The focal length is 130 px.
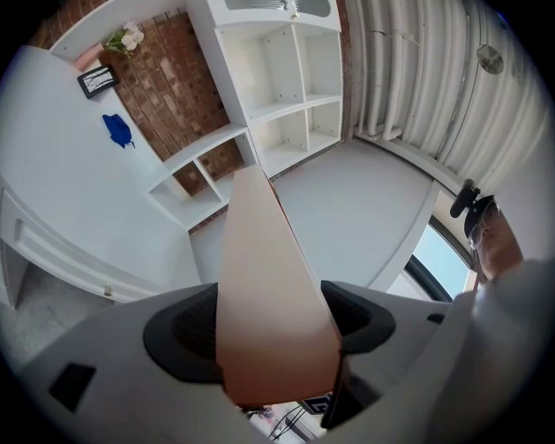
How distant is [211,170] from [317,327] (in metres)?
0.923

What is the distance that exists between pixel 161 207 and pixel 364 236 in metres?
1.069

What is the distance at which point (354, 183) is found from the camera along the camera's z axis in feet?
3.180

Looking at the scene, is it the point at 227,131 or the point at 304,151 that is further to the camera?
the point at 304,151

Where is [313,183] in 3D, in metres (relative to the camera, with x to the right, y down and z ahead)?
(0.295, -0.316, 1.042)

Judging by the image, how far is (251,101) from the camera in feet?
1.858

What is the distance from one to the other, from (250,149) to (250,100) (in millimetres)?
330

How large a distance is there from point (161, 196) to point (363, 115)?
173.5 cm

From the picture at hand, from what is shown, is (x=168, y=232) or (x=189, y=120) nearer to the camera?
(x=168, y=232)

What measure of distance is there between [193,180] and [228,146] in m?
0.307

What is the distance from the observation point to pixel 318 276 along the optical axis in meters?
0.667

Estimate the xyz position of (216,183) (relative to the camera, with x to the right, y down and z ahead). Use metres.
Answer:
(-0.363, -0.232, 0.737)

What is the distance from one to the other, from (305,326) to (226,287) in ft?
0.198

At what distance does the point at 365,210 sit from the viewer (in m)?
0.820

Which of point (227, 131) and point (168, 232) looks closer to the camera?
point (168, 232)

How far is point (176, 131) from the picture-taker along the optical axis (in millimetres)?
505

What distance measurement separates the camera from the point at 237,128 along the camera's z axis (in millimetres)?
482

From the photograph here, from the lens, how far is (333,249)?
2.393 ft

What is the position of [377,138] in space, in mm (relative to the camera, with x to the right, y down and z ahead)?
(1011, -844, 1031)

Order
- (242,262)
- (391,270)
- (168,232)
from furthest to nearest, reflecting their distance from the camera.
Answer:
(391,270) → (168,232) → (242,262)

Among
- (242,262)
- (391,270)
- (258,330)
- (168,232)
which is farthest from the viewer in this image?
(391,270)

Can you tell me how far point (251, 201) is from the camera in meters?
0.147

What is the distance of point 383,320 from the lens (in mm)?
42
